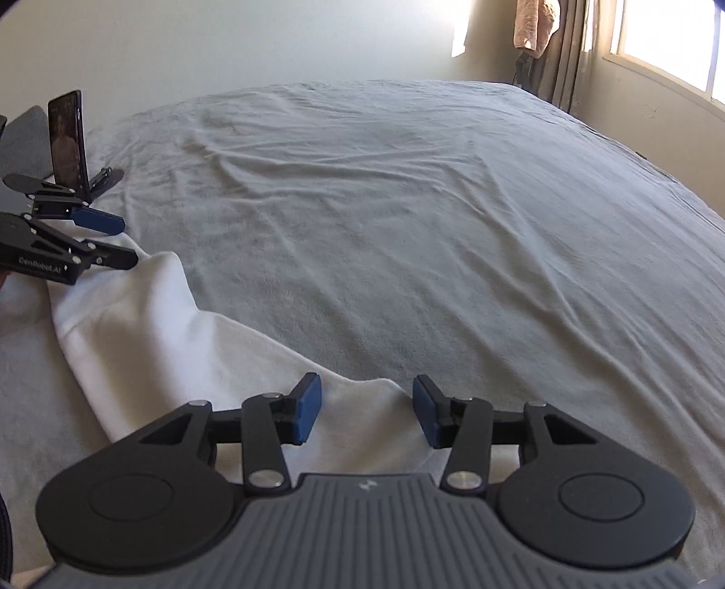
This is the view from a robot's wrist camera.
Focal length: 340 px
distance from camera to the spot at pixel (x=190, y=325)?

15.1cm

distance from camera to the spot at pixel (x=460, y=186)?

33.9cm

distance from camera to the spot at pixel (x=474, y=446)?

6.7cm

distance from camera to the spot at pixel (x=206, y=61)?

100.1cm

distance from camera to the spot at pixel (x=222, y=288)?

20.7cm

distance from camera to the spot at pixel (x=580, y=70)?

141.8cm

